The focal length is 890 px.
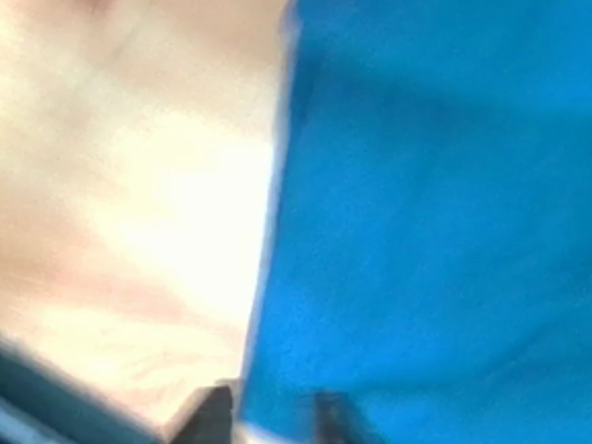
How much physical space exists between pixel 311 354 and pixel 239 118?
6.8 cm

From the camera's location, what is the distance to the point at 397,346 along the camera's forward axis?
0.238 metres

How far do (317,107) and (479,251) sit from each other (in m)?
0.056

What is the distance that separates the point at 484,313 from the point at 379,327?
0.094 feet

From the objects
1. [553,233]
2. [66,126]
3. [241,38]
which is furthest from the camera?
[66,126]

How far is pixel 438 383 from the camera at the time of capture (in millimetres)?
235

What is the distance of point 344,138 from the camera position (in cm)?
23.1

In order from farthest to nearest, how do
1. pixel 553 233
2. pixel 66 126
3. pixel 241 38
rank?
pixel 66 126 → pixel 241 38 → pixel 553 233

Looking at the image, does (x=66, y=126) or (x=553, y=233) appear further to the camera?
(x=66, y=126)

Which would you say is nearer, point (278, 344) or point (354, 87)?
point (354, 87)

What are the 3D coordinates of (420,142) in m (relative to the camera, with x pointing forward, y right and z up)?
(0.224, 0.031, 0.019)

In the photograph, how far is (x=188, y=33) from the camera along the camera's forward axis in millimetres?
242

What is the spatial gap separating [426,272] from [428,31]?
0.196ft

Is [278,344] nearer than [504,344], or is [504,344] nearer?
[504,344]

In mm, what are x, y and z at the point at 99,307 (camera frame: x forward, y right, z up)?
(269, -60, -26)

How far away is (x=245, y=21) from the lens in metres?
0.237

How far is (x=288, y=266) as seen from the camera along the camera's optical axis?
245 mm

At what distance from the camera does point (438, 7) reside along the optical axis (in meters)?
0.216

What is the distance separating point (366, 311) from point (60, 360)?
104 mm

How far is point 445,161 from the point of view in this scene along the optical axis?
0.732 feet

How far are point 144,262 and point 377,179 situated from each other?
7.6cm

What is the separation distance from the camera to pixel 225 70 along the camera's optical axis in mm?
241

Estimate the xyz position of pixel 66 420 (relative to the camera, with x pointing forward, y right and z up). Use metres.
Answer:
(0.302, -0.080, -0.070)
